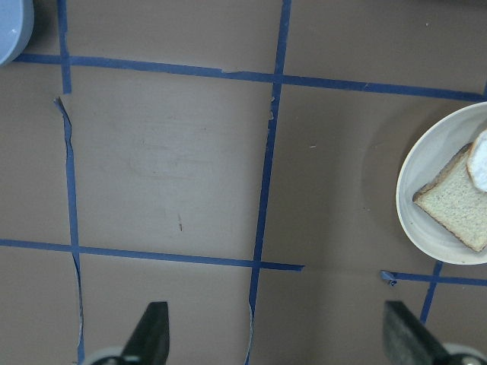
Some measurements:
Would the hand remain short of the bread at [450, 198] following a 140 millimetres forward move along its axis? (yes/no)
Answer: Yes.
What's the sideways correction so the jaws line up with the bread at [450, 198] (millimeters)? No need to be exact. Count left as positive.
Answer: -229
how much up/down does the arm need to go, in the gripper's own frame, to face the bread at [450, 198] straight on
Report lengths in millimeters. No need to be exact. Positive means down.
Answer: -11
